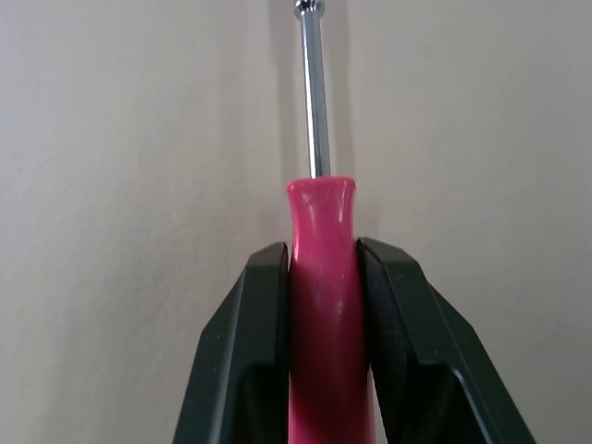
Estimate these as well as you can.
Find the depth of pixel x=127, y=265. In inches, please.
Approximately 4.9 inches.

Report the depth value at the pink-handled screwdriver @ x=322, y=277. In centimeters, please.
Estimated at 8.0 centimeters.

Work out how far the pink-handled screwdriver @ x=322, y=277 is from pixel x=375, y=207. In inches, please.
Approximately 2.0 inches.

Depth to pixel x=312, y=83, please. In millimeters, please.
The camera is 108 millimeters from pixel x=312, y=83.

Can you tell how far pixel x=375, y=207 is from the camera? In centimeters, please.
Depth: 12.4 centimeters.

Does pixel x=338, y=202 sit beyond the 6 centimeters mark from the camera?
yes

